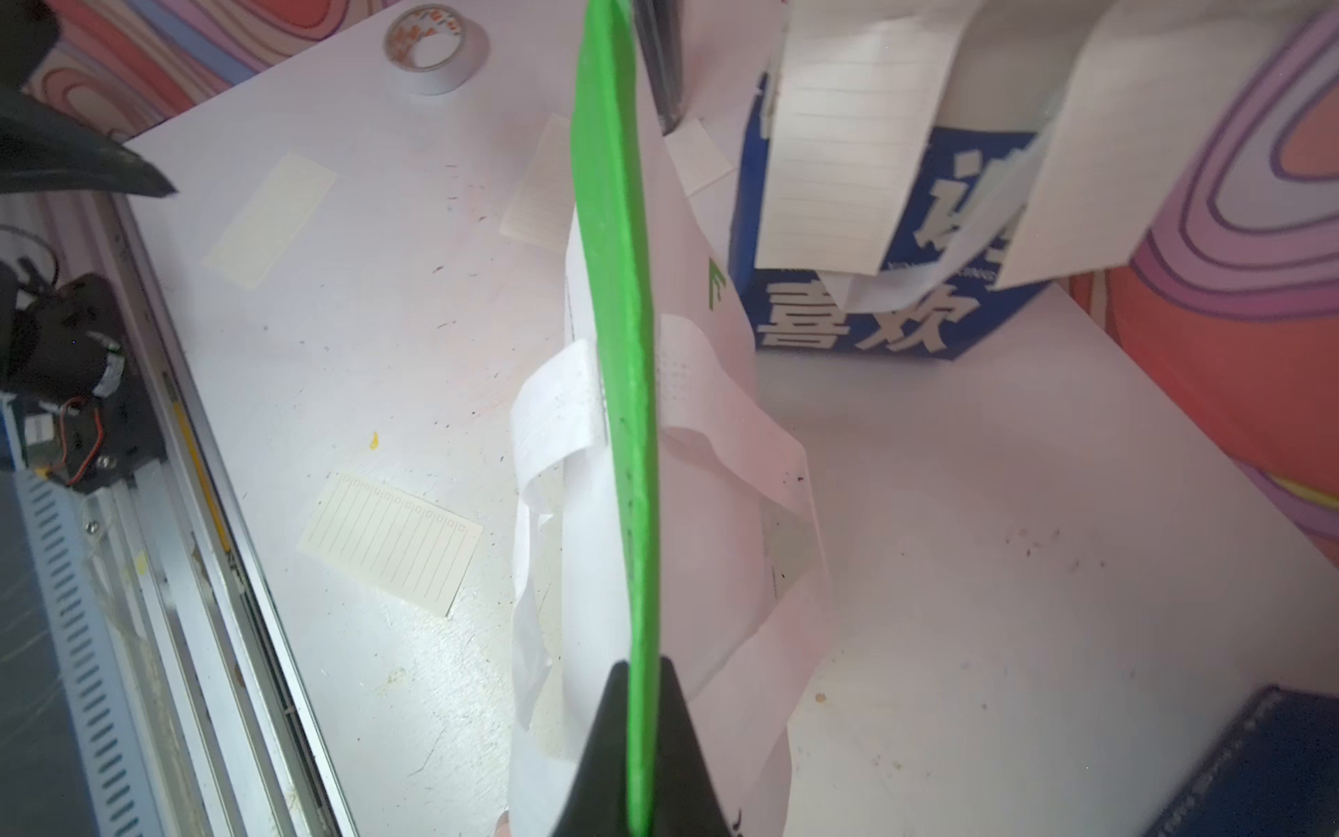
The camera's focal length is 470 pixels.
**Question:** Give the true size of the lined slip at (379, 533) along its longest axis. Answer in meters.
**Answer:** It's 0.137 m long.

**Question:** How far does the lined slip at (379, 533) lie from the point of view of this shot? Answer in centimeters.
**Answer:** Depth: 38.4 cm.

